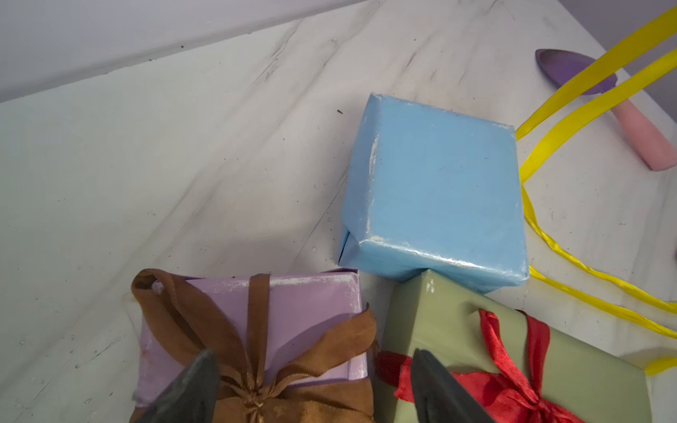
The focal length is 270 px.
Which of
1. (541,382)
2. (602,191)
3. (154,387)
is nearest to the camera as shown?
(154,387)

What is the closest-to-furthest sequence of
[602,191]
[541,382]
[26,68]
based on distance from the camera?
[541,382] < [26,68] < [602,191]

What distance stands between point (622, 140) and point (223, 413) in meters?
0.534

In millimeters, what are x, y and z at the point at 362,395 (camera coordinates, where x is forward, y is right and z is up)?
(160, 13, -102)

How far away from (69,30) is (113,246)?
0.232 meters

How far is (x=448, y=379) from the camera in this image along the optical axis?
0.080 meters

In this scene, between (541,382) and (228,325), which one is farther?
(541,382)

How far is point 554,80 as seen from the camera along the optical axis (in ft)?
1.320

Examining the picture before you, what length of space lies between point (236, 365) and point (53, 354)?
0.590 ft

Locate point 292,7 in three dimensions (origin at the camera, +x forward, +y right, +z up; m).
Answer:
(0.379, -0.067, 0.272)

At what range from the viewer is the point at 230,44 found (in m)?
0.331

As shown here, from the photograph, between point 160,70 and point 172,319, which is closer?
point 172,319

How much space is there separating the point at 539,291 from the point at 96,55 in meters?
0.553

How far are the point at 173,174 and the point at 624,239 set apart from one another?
50.2cm

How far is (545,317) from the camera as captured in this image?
0.281m

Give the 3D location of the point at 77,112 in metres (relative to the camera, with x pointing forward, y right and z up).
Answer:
(0.267, -0.279, 0.099)

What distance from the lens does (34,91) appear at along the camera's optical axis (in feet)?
0.889

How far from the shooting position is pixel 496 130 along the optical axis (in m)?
0.246

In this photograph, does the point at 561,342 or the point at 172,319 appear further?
the point at 561,342

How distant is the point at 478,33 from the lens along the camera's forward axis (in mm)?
411

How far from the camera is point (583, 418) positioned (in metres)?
0.190

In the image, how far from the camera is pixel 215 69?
0.314m

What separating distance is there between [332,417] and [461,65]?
41.5cm
